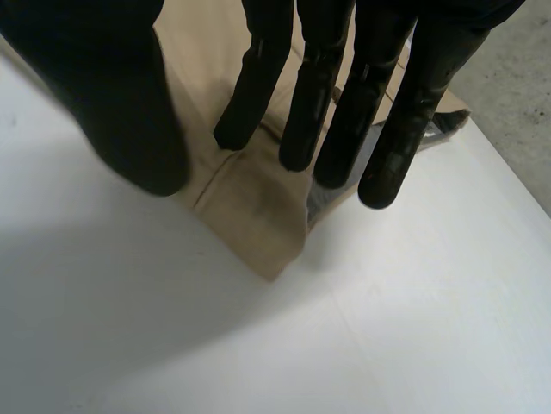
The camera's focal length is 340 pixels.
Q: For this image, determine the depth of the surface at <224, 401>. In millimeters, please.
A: The camera is 209 millimeters from the surface at <224, 401>.
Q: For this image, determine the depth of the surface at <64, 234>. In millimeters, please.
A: The camera is 217 millimeters from the surface at <64, 234>.
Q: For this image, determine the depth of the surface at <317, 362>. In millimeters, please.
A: The camera is 245 millimeters from the surface at <317, 362>.
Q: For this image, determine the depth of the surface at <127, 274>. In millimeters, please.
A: The camera is 221 millimeters from the surface at <127, 274>.
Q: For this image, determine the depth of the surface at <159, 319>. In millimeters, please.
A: The camera is 216 millimeters from the surface at <159, 319>.
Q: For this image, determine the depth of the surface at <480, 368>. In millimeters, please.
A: The camera is 306 millimeters from the surface at <480, 368>.
